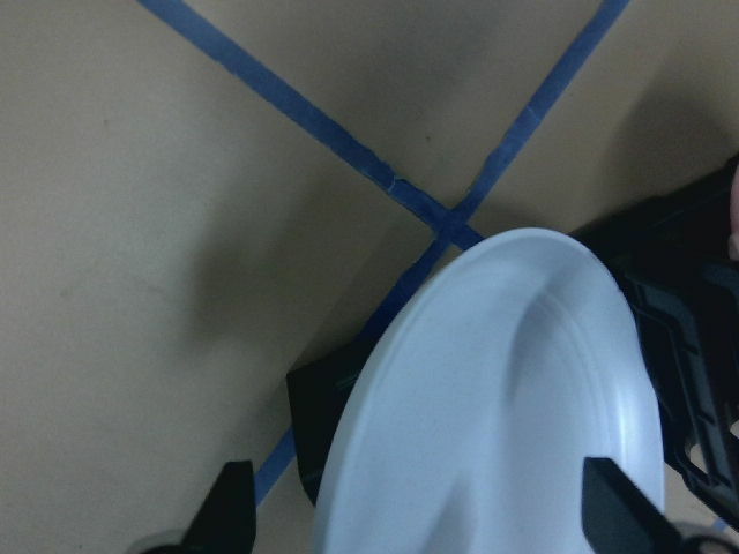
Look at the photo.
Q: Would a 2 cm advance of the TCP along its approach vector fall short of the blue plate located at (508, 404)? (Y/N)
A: Y
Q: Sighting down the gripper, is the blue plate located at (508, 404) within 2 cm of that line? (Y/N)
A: N
